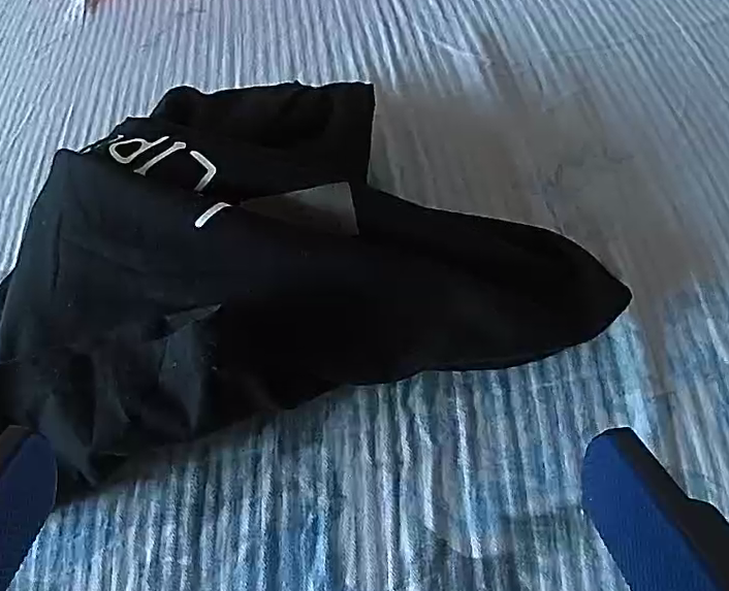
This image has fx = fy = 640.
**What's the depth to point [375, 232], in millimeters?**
In this image, the depth of point [375, 232] is roughly 250 millimeters.

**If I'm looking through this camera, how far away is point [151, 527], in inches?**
In camera coordinates, point [151, 527] has a depth of 9.8 inches.

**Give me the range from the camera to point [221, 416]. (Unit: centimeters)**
Looking through the camera, point [221, 416] is about 23.4 centimeters away.

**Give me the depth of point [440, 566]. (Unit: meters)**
Point [440, 566] has a depth from the camera of 0.230 meters.

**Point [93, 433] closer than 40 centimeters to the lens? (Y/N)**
Y

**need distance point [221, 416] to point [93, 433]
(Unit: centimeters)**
The estimated distance from point [93, 433] to point [221, 416] is 5.5 centimeters.

